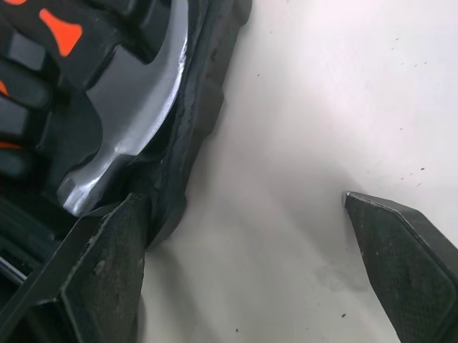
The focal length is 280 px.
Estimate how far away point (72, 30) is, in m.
0.099
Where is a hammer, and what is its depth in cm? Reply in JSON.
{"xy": [129, 121], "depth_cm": 9.5}
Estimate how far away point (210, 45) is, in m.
0.086
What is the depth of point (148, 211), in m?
0.096
